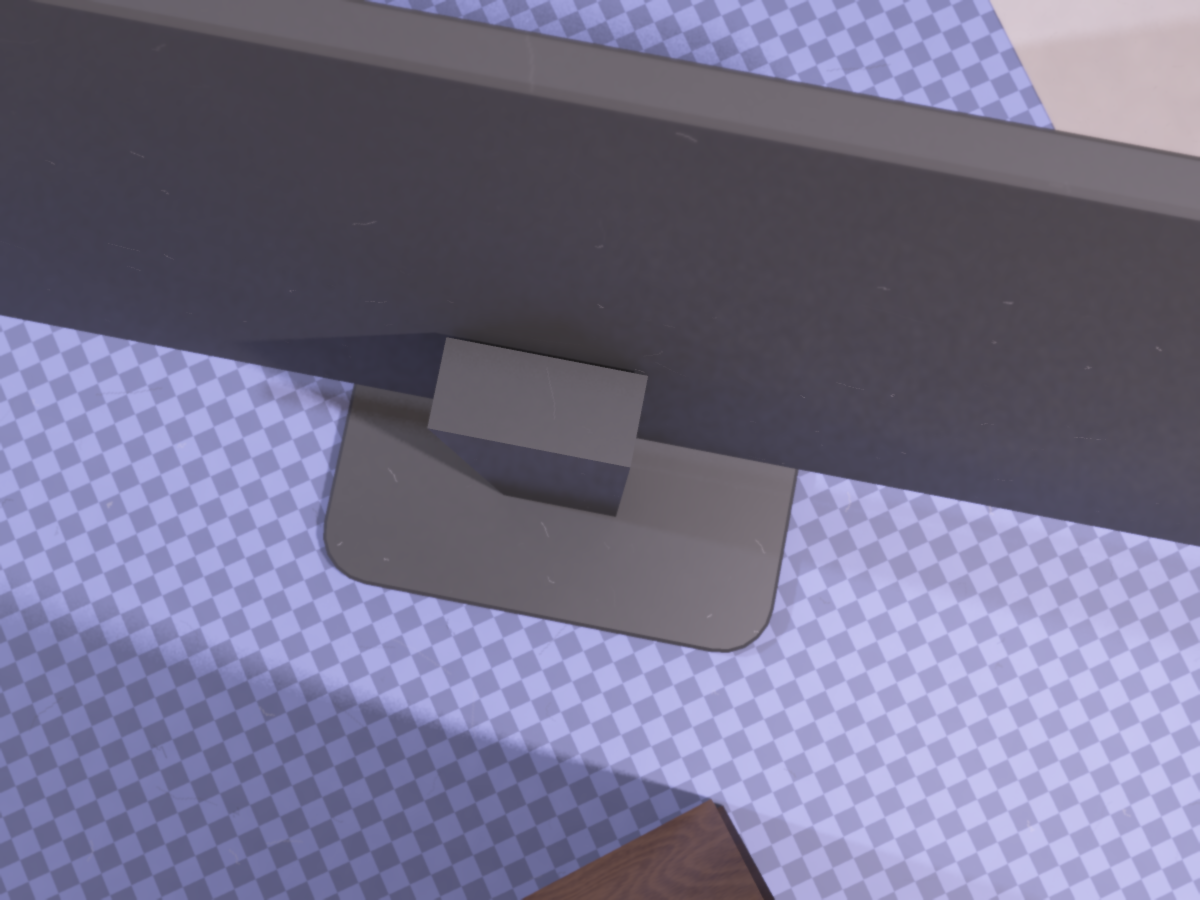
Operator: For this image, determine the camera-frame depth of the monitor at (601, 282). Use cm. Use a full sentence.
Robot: Along the camera's viewing axis, the monitor at (601, 282) is 24.6 centimetres out.
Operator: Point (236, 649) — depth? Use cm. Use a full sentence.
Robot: Point (236, 649) is at a depth of 60.3 centimetres.
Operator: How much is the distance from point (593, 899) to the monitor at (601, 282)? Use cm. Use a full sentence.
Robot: distance from point (593, 899) to the monitor at (601, 282) is roughly 35.2 centimetres
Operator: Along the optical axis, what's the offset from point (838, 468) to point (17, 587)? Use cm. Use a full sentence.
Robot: Subtracting the depth of point (838, 468) from that of point (17, 587) gives 14.2 centimetres.
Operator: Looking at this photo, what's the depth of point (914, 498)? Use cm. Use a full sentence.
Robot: The camera is separated from point (914, 498) by 61.1 centimetres.
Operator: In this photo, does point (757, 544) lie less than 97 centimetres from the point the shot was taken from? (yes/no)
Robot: Yes.
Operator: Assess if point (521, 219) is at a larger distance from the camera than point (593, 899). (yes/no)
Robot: No.
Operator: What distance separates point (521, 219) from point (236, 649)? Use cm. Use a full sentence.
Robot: In the real scene, point (521, 219) and point (236, 649) are separated by 44.5 centimetres, point to point.
